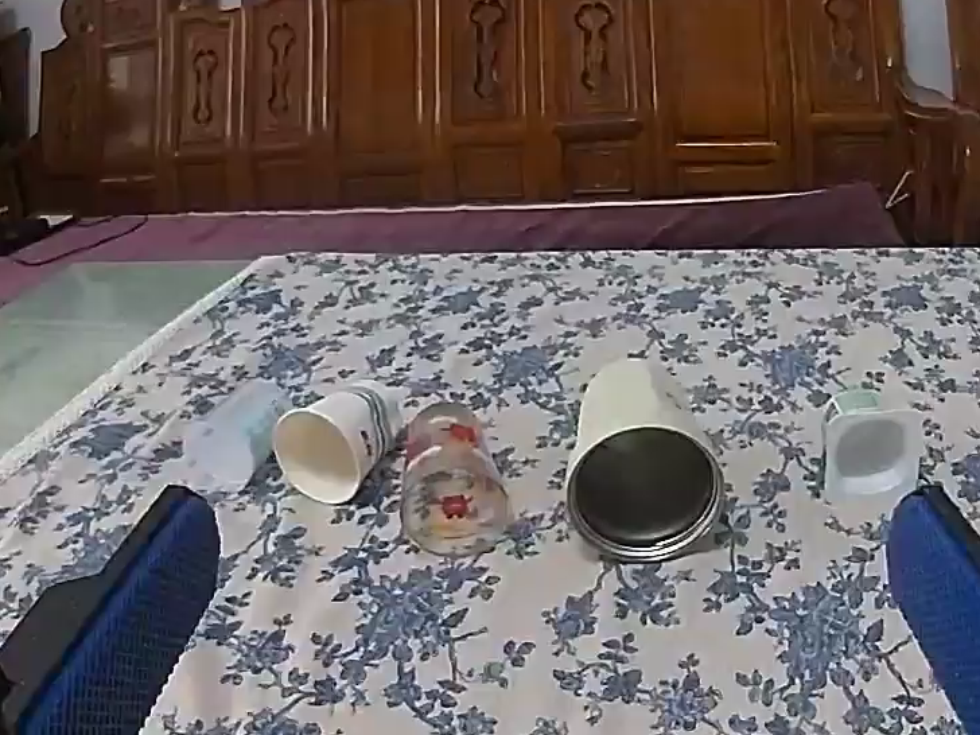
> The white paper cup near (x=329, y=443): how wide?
Roughly 63 mm
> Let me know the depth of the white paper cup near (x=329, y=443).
Roughly 536 mm
